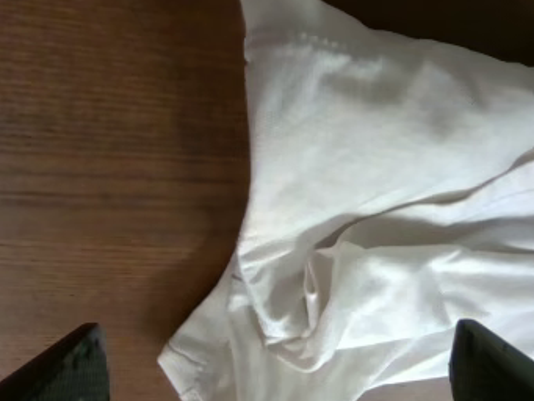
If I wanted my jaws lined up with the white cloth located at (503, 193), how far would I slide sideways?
right: 78 millimetres
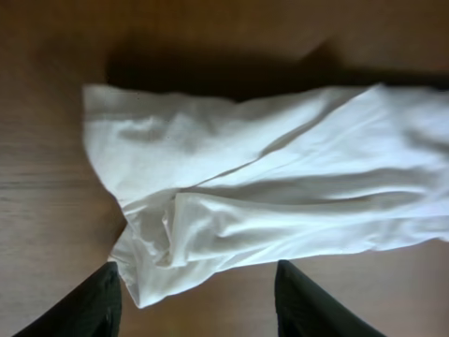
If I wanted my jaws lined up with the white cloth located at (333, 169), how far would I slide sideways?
right: 94 millimetres
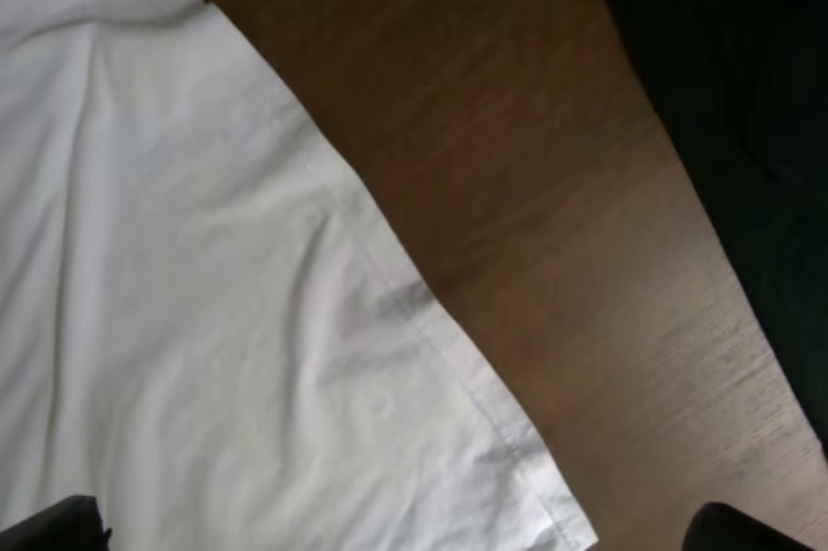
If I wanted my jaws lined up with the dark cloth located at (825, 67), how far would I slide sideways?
right: 225 millimetres
